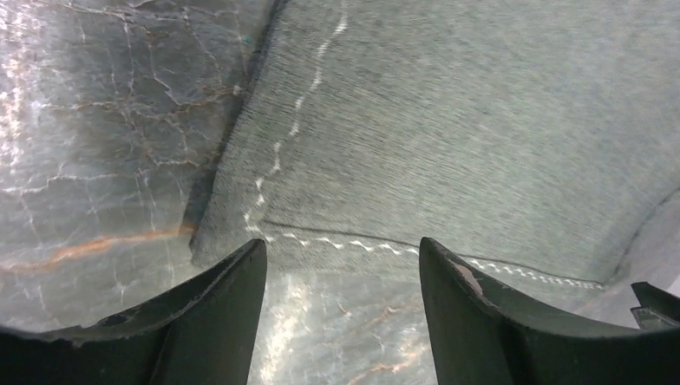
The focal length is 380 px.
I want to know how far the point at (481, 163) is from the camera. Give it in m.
0.235 meters or so.

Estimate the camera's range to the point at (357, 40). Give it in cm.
It's 15.8 centimeters away.

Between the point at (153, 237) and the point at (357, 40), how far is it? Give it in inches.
About 4.7 inches, straight-line.

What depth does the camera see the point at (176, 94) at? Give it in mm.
Depth: 136 millimeters.

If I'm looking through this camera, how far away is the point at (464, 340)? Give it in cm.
Roughly 9.1 centimeters from the viewpoint.

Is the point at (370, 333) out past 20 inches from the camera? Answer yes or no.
No

